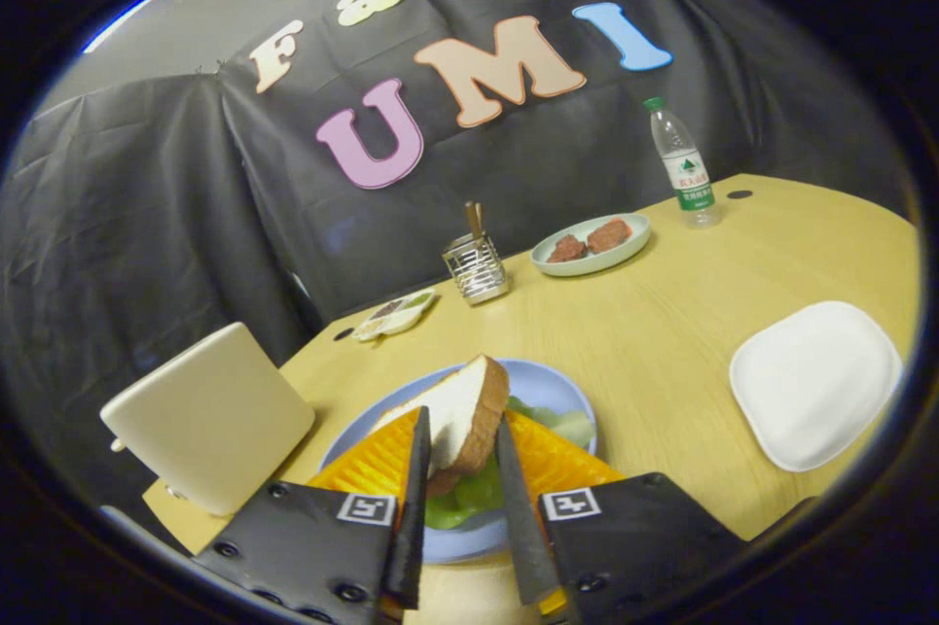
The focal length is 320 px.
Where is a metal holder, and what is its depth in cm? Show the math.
Pixel: (478, 271)
Endpoints: (453, 279), (498, 257)
Size in the image = sqrt((498 - 453)^2 + (279 - 257)^2) = 50 px
Actual size ≈ 8.3 cm
Distance from the camera = focal length * actual size / size in the image = 320 * 8.3 / 50 = 53.1 cm
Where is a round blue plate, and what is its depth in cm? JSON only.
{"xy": [543, 388], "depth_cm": 22.0}
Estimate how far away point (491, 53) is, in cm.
63.1
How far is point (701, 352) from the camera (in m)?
0.196
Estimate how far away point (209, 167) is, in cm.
75.6
